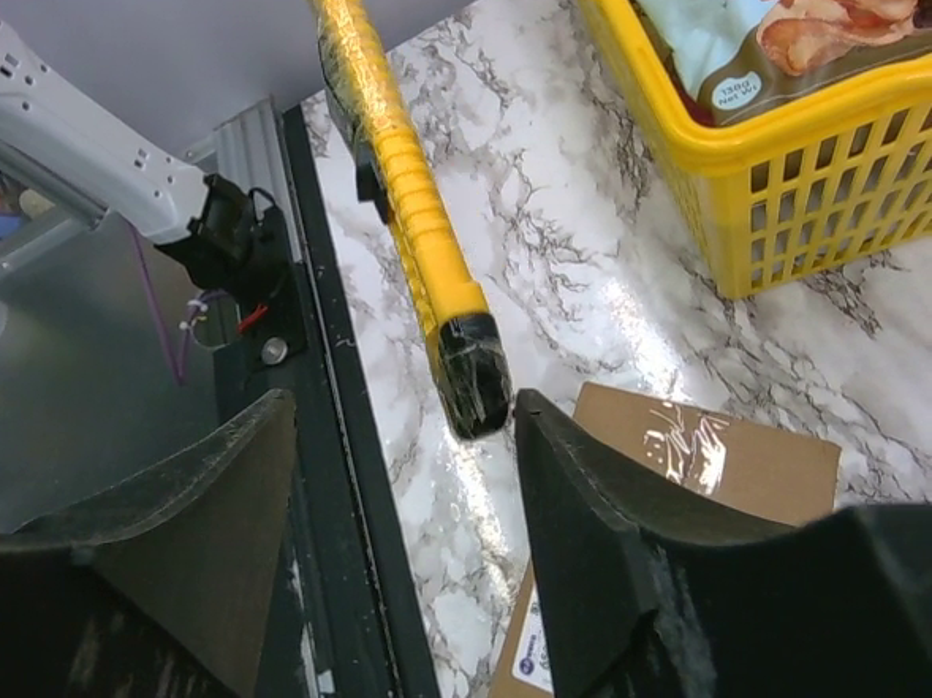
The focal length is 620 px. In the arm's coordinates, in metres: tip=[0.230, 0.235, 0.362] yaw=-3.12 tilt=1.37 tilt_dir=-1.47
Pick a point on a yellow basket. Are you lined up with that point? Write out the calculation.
Yellow basket: pixel (814, 184)
Spot straight below the gripper: (606, 560)
Error right in the image ≈ 0.155 m
Error up in the image ≈ 0.165 m
Image right, in the arm's axes = (cos(yaw), sin(yaw)) = (cos(-3.12), sin(-3.12)) = (-1.000, -0.022)
Image up, in the arm's axes = (-sin(yaw), cos(yaw)) = (0.022, -1.000)
Move = error right × image right + error up × image up = 0.155 × (-1.000, -0.022) + 0.165 × (0.022, -1.000) = (-0.151, -0.168) m
Goal = tip + move = (0.230, 0.235) + (-0.151, -0.168) = (0.079, 0.067) m
Distance to move = √((-0.151)² + (-0.168)²) = 0.226 m
Lined up (within 0.02 m)? 0.226 ≥ 0.02, so no
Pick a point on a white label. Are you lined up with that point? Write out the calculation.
White label: pixel (733, 92)
Spot straight below the gripper: (606, 560)
Error right in the image ≈ 0.129 m
Error up in the image ≈ 0.230 m
Image right, in the arm's axes = (cos(yaw), sin(yaw)) = (cos(-3.12), sin(-3.12)) = (-1.000, -0.022)
Image up, in the arm's axes = (-sin(yaw), cos(yaw)) = (0.022, -1.000)
Move = error right × image right + error up × image up = 0.129 × (-1.000, -0.022) + 0.230 × (0.022, -1.000) = (-0.124, -0.233) m
Goal = tip + move = (0.230, 0.235) + (-0.124, -0.233) = (0.106, 0.002) m
Distance to move = √((-0.124)² + (-0.233)²) = 0.264 m
Lined up (within 0.02 m)? 0.264 ≥ 0.02, so no
